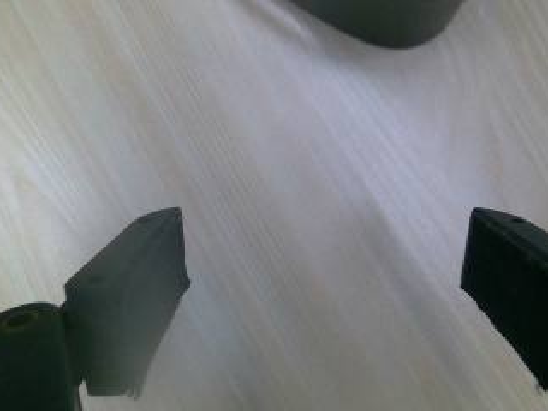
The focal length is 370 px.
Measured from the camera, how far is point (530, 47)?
14.9cm

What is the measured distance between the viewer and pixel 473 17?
0.492 ft

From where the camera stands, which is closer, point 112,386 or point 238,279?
point 112,386

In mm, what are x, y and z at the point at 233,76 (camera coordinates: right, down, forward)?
(-17, -55, 159)

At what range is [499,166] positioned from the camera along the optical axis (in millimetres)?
152

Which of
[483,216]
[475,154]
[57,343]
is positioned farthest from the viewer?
[475,154]

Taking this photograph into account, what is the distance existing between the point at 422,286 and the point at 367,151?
63mm

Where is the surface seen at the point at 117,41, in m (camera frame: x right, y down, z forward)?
(-0.067, -0.071, 0.163)

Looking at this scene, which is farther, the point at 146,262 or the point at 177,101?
the point at 177,101

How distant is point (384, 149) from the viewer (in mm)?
156

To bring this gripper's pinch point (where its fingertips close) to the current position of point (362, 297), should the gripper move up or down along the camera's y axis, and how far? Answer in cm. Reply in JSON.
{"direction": "down", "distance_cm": 3.3}

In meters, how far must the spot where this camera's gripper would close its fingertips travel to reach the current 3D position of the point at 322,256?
0.051

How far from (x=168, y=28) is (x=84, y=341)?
138 mm

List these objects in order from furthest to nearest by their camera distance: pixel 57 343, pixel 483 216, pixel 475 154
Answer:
pixel 475 154 > pixel 483 216 > pixel 57 343

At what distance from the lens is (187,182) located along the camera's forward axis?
0.163 m

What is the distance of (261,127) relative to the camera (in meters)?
0.159

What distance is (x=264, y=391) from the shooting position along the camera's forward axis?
16.6 cm

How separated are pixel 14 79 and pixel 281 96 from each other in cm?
11.9

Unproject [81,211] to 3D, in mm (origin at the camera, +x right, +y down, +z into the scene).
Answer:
(-85, 3, 168)

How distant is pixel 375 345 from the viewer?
0.160 m

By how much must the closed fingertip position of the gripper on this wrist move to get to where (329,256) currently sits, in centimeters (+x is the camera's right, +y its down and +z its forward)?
(1.0, 1.5, 4.8)

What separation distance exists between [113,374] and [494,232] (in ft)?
0.272

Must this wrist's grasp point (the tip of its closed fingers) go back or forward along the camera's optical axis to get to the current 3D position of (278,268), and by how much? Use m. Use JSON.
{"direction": "forward", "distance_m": 0.050}

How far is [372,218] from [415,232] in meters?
0.019

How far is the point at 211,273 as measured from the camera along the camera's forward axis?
0.541ft

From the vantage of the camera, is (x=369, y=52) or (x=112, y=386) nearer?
(x=112, y=386)

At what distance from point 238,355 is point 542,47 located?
0.604 ft
